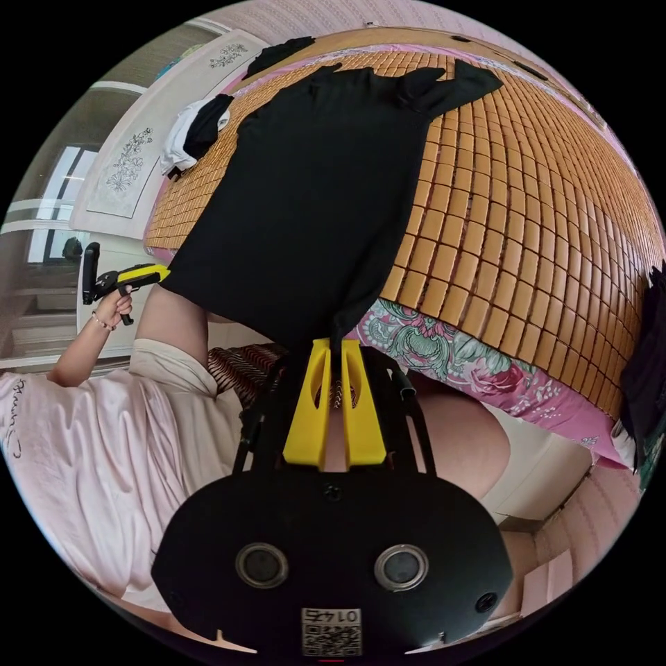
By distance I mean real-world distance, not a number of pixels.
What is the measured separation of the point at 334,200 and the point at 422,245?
0.117 meters

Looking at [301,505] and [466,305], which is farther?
[466,305]

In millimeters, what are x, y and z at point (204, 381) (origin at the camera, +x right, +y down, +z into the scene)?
(-242, 79, 317)

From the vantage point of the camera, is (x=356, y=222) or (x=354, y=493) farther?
(x=356, y=222)

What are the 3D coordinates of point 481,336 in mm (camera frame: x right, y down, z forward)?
(150, -2, 162)

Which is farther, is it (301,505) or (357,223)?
(357,223)

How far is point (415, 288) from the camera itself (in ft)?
0.612

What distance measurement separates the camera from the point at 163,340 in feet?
0.993

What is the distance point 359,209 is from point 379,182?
0.045 m

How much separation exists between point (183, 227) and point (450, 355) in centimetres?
67.1

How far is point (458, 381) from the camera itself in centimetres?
19.4

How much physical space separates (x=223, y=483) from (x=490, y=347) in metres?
0.228

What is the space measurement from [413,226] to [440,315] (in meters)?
0.101

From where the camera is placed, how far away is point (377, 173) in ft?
0.589

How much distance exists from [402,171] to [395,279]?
138mm

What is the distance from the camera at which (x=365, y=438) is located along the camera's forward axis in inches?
2.52

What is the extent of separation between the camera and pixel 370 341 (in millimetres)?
226

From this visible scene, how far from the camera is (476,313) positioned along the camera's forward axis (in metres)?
0.163

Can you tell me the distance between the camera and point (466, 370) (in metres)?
0.181

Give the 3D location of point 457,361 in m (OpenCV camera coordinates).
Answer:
(0.134, 0.024, 0.184)

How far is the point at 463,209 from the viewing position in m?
0.156
